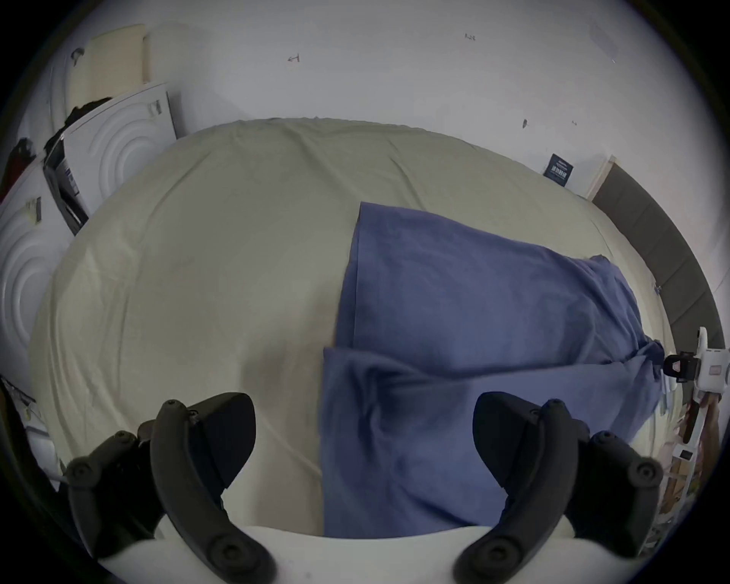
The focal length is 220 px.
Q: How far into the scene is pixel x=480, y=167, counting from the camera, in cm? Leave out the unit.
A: 43.6
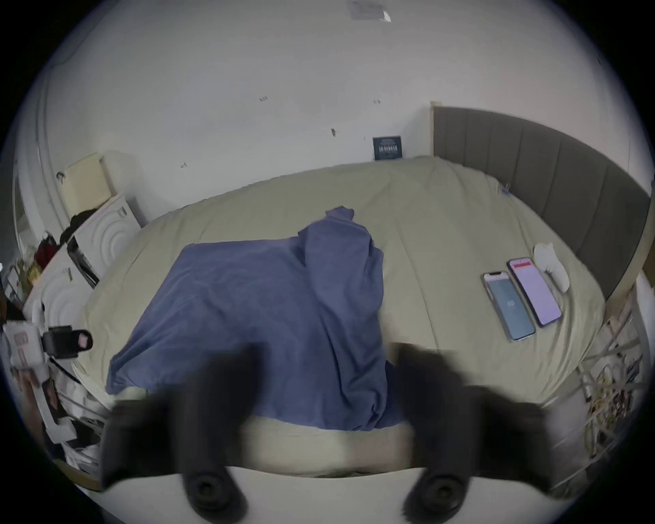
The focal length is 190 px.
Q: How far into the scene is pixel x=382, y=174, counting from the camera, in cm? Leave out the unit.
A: 71.8
